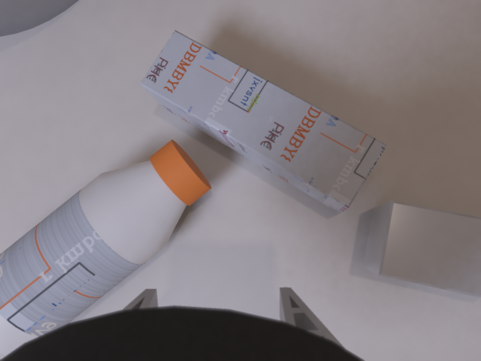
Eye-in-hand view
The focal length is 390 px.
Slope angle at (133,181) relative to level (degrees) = 29
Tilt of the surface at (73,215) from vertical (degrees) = 70
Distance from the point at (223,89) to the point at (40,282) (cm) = 11.4
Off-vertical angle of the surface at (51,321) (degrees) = 28
